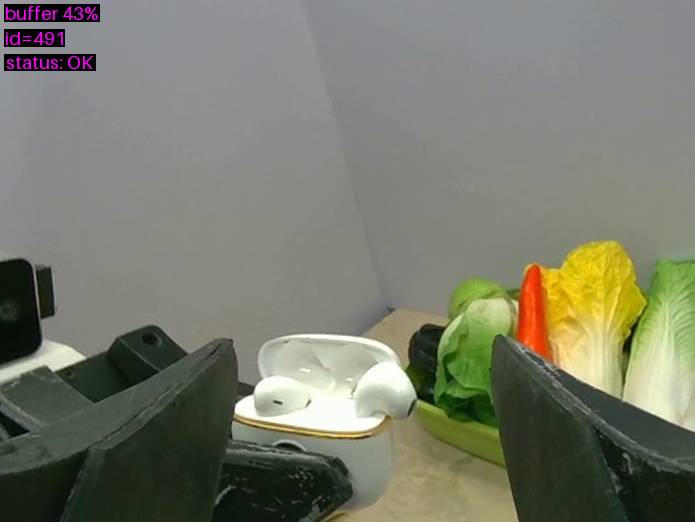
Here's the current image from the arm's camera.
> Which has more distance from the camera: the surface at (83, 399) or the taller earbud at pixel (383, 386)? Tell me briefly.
The surface at (83, 399).
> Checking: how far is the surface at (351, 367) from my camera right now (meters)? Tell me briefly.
Roughly 0.175m.
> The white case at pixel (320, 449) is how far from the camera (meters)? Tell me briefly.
It's 0.156m away.
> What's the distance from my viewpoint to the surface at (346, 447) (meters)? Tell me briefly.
It's 0.153m away.
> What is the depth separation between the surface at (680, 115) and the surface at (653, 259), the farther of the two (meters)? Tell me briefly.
Depth difference is 0.087m.
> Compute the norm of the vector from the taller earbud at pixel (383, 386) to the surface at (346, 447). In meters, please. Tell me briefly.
It's about 0.020m.
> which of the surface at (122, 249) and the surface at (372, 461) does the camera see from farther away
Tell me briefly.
The surface at (122, 249), I'd say.
